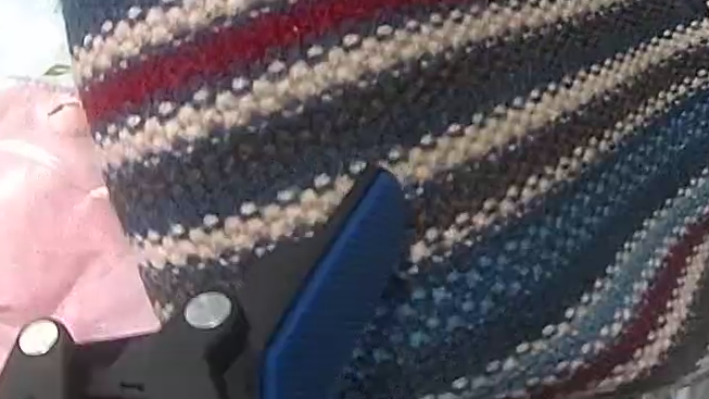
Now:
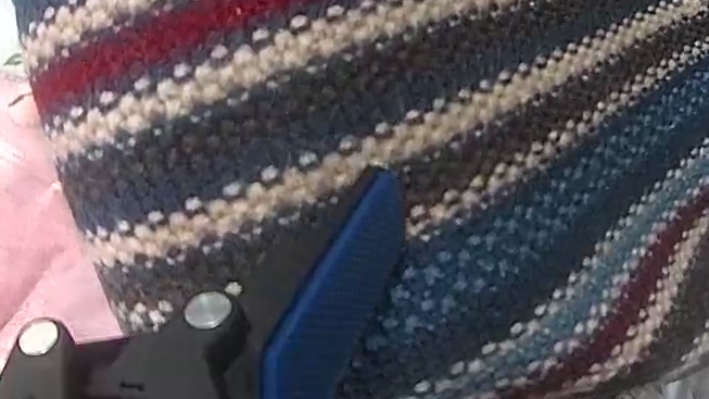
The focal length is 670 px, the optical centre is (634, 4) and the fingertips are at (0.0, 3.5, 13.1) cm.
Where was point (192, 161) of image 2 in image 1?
[248, 168]
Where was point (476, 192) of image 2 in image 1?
[511, 202]
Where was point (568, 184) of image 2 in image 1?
[591, 197]
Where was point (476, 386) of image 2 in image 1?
[508, 384]
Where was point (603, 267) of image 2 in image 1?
[624, 275]
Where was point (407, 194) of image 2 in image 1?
[452, 200]
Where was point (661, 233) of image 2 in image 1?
[674, 246]
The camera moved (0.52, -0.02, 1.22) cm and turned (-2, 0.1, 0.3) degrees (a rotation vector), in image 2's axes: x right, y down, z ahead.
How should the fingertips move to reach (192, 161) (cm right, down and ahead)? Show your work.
Same point in image 1: (248, 168)
Lens distortion: too large to triangulate
Depth by eye ~ 9.8 cm
Right of the camera ~ -7.9 cm
Down from the camera ~ 2.8 cm
From the fingertips = (right, down, depth) - fingertips = (-7.9, 2.8, 9.8) - (0.0, 3.5, 13.1) = (-7.9, -0.7, -3.3) cm
Would the fingertips close on that exact spot? no
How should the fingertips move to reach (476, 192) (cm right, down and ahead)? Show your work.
Same point in image 1: (511, 202)
Lens distortion: small
Corrected for the turn = (511, 202) rotated by (2, -0.1, -0.3) degrees = (512, 178)
Parallax in x = 512 - 476 = 36 px
Pixels from centre = 512 - 634 = -122 px
Depth = (focal length * move right - pixels from centre * move ahead) / parallax = (670 * 0.52 - (-122) * 1.22) / 36 = (348.4 - (-148.84)) / 36 = 497.24 / 36 = 13.8 cm
Right of the camera ~ -3.4 cm
Down from the camera ~ 4.1 cm
From the fingertips = (right, down, depth) - fingertips = (-3.4, 4.1, 13.8) - (0.0, 3.5, 13.1) = (-3.4, 0.6, 0.7) cm
Would the fingertips close on that exact spot? maybe
